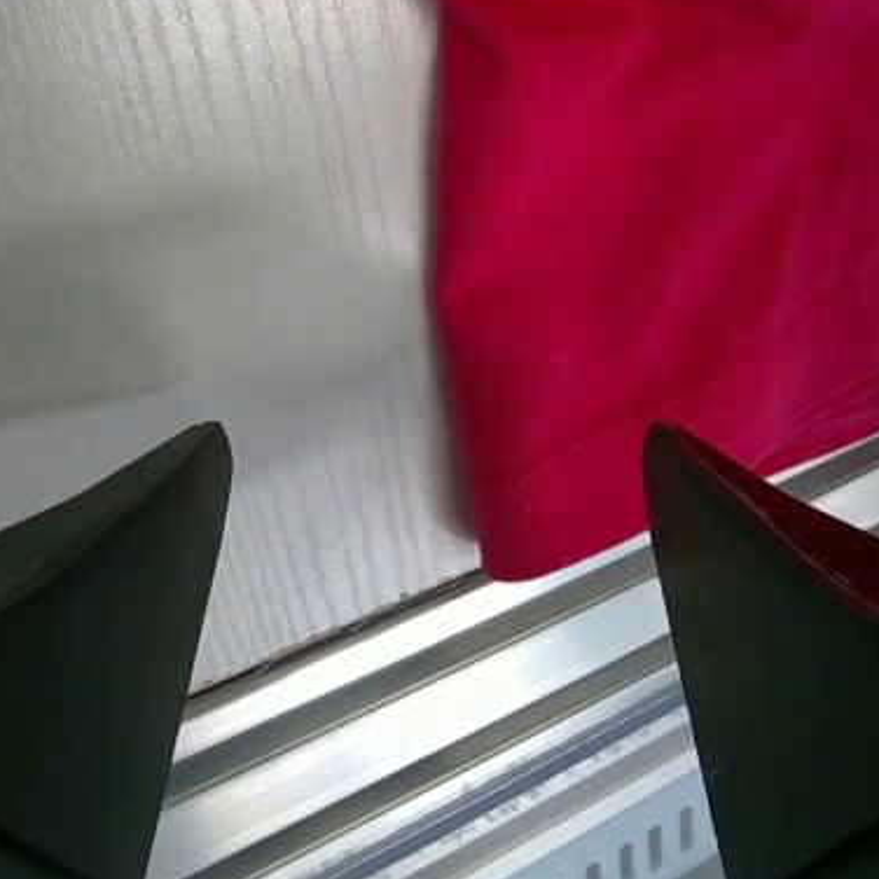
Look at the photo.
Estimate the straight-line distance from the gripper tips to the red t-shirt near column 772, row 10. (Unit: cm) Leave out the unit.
10.2
